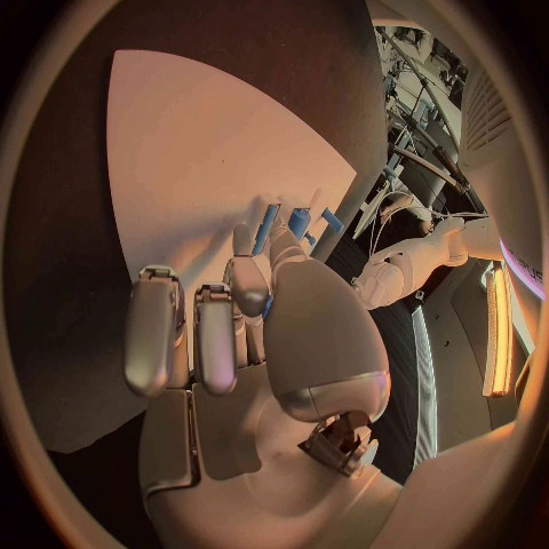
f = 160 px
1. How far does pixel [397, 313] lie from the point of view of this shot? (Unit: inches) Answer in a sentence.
Pixel [397, 313] sits 75.3 in from the camera.
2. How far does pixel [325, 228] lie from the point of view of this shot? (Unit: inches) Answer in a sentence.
Pixel [325, 228] sits 14.2 in from the camera.
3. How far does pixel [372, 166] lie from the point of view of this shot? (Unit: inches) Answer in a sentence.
Pixel [372, 166] sits 14.1 in from the camera.
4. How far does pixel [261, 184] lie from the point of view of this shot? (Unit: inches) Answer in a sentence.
Pixel [261, 184] sits 5.0 in from the camera.
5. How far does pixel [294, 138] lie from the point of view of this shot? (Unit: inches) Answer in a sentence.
Pixel [294, 138] sits 4.6 in from the camera.
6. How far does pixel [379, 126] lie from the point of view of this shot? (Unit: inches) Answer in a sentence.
Pixel [379, 126] sits 8.8 in from the camera.
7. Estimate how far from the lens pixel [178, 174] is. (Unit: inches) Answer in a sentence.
The camera sees pixel [178, 174] at a depth of 2.8 in.
